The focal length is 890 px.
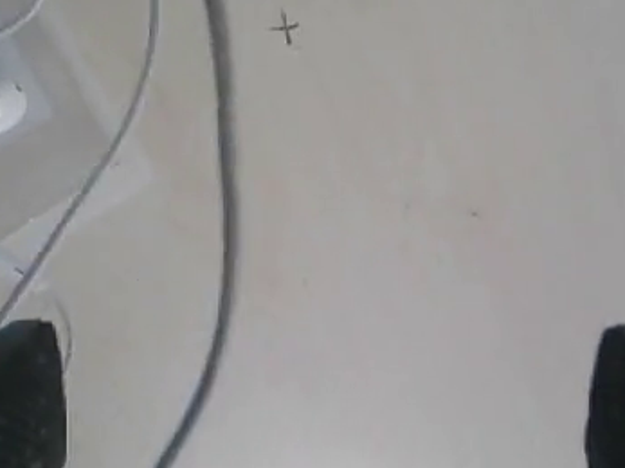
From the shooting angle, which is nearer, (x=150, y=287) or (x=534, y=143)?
(x=150, y=287)

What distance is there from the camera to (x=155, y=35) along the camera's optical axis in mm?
236

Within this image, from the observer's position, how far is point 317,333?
296mm

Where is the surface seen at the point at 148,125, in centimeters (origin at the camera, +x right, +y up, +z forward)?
(-4.5, 3.0, 24.3)

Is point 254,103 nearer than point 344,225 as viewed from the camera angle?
Yes

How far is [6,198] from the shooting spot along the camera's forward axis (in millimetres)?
228

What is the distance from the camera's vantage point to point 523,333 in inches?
13.87

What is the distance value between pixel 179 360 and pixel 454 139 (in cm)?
11.9

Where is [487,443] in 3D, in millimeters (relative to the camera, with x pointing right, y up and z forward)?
(69, -82, 358)

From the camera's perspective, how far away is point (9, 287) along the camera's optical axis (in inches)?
9.25

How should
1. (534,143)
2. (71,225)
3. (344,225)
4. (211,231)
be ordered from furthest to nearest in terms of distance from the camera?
(534,143) > (344,225) > (211,231) > (71,225)

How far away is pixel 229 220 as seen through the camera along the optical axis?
0.265 metres

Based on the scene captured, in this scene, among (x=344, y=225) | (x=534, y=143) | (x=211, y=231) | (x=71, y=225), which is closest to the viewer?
(x=71, y=225)

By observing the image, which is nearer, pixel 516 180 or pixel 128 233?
pixel 128 233

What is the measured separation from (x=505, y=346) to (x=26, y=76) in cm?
21.1

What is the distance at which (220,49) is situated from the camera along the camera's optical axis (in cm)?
24.8

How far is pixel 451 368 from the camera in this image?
1.099 ft

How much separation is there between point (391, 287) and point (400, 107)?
63 mm

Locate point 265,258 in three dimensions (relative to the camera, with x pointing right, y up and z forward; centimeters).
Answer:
(-1.4, -0.7, 27.6)

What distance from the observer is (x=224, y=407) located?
28.3 cm

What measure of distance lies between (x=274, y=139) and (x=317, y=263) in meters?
0.046

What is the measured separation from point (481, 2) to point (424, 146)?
0.173 feet

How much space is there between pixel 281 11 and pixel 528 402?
198 mm
